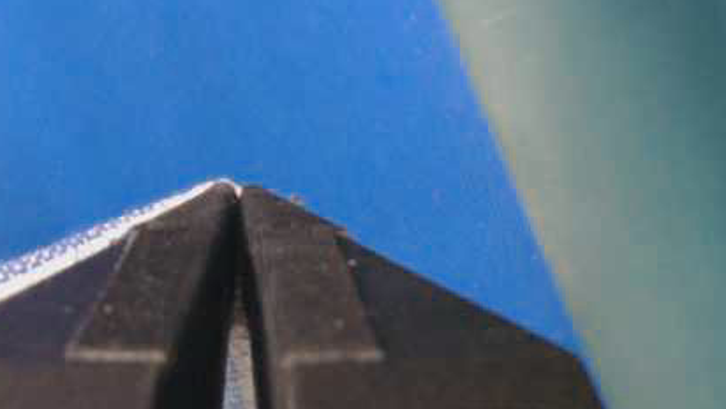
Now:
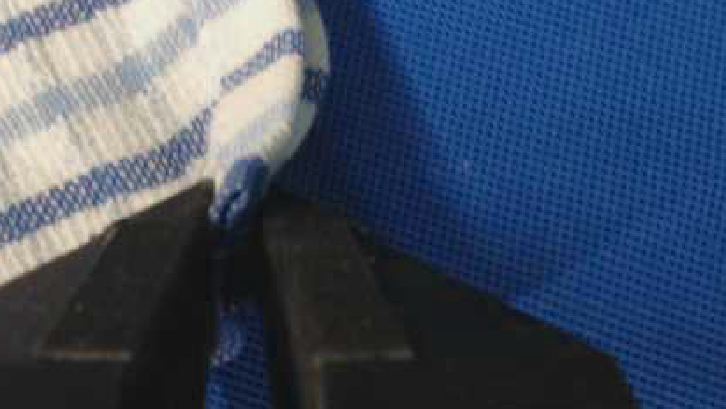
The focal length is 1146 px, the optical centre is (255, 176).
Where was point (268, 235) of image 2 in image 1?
on the gripper
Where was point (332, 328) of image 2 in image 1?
on the gripper
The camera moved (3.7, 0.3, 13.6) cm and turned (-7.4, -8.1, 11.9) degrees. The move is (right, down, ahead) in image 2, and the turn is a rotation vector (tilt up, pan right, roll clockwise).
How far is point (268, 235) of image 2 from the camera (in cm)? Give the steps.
Same point in image 1: it moves with the camera, so can't triangulate
Estimated depth ~ 12.7 cm
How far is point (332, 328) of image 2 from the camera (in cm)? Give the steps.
Same point in image 1: it moves with the camera, so can't triangulate
Estimated depth ~ 9.5 cm
